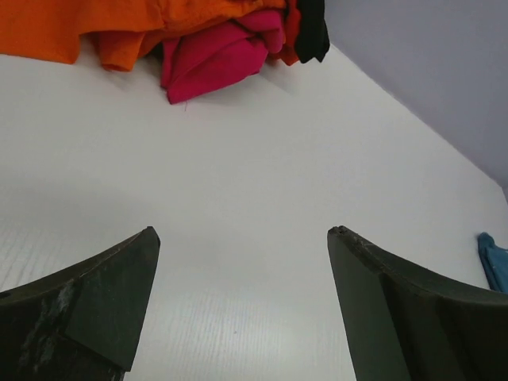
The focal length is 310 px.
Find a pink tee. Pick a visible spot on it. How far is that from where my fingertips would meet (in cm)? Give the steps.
Where the fingertips would meet: at (242, 233), depth ≈ 14.9 cm
Pink tee: at (215, 55), depth ≈ 30.4 cm
Ahead = object depth − fingertip depth = 30.4 − 14.9 = 15.5 cm
Right of the fingertips ≈ -3.4 cm
Down from the fingertips ≈ -15.5 cm
Distance = √(ahead² + right² + down²) = √(15.5² + (-3.4)² + (-15.5)²) = 22.2 cm
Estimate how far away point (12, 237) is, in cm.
19.3
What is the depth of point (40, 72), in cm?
24.4
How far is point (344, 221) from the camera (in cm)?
39.1
